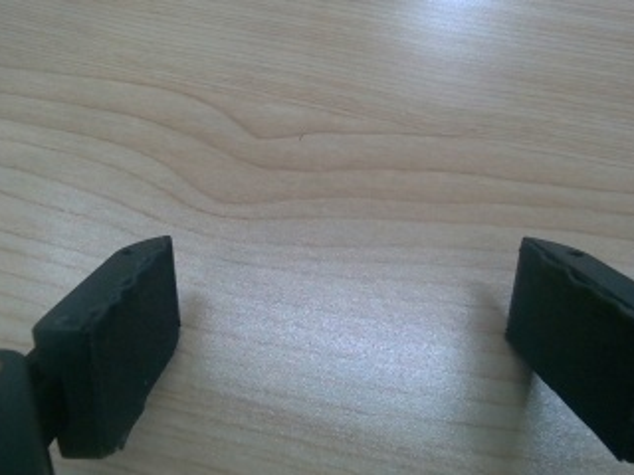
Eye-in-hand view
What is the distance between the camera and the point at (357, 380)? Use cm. 9.7 centimeters
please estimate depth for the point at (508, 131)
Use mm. 134 millimeters
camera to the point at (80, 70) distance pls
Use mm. 144 millimeters
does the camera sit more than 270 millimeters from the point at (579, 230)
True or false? false
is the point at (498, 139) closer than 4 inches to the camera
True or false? false
